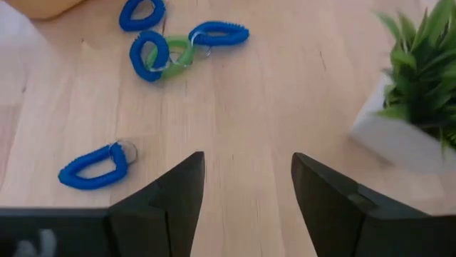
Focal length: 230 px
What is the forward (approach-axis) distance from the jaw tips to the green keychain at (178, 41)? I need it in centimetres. About 16.2 centimetres along the axis.
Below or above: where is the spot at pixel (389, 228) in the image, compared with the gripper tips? The spot at pixel (389, 228) appears below the gripper tips in the image.
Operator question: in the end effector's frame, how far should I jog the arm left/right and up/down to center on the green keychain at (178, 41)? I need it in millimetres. The gripper should go 62 millimetres to the left and 55 millimetres up.
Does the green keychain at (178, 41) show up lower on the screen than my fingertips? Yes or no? No.
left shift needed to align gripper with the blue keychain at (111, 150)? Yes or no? Yes.
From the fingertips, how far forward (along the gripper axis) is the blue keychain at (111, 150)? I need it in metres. Approx. 0.084 metres.
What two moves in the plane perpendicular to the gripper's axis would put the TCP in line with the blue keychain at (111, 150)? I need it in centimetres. The sideways and vertical offset from the gripper's axis to the blue keychain at (111, 150) is 11.1 centimetres to the left and 3.3 centimetres down.
